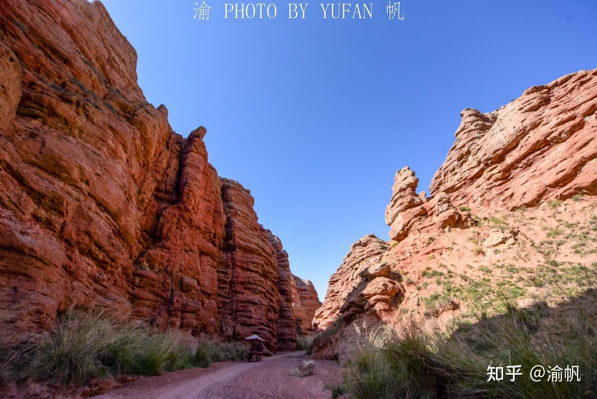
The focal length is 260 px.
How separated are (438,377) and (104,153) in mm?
15888

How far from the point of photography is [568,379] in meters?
2.67

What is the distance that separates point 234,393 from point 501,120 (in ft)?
93.3

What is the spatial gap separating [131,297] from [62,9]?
16.9 m

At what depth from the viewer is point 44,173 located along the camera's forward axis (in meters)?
9.62

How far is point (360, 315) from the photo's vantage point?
51.1 ft

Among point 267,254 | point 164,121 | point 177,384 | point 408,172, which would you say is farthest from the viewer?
point 267,254

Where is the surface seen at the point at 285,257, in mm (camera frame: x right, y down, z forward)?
(-2242, 9901, 43812)

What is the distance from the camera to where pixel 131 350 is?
324 inches

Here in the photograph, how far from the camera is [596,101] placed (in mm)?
17047

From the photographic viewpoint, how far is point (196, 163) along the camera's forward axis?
973 inches

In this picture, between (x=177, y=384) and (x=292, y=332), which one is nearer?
(x=177, y=384)

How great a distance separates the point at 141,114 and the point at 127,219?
314 inches

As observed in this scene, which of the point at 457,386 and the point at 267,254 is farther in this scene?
the point at 267,254

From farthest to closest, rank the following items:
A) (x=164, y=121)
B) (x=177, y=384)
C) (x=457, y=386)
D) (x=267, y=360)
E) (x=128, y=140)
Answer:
1. (x=164, y=121)
2. (x=267, y=360)
3. (x=128, y=140)
4. (x=177, y=384)
5. (x=457, y=386)

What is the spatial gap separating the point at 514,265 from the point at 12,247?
20.7m

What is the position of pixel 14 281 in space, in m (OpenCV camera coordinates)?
(-8.29, 2.38, 7.52)

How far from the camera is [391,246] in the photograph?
23.0m

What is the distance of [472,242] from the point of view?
1678cm

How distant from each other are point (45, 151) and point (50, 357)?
7.58 m

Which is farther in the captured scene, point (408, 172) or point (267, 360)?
point (408, 172)

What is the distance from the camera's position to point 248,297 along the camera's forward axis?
2609cm

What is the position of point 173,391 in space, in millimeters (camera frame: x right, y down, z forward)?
(-3578, 5513, 7395)
